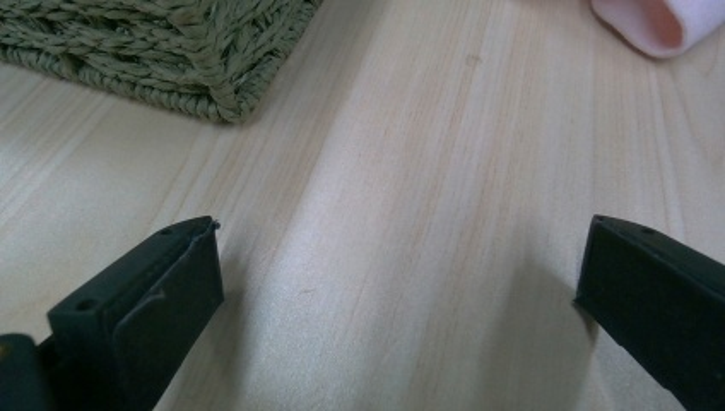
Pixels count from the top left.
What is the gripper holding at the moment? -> Nothing, it's empty
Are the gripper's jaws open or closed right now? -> Open, spread wide apart
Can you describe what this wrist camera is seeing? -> The camera looks down at a pale surface with a wood-grain pattern, with two dark gripper fingers at the lower left and right. A green woven item, like the corner of a basket, sits at the upper left. Something soft-looking and pale pink is partly visible at the upper right.
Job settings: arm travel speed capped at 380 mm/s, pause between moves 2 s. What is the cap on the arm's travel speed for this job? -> The arm's travel speed is capped at 380 mm/s.
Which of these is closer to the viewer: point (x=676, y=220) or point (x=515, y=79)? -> Point (x=676, y=220)
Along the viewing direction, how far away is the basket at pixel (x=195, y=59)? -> 3.8 in
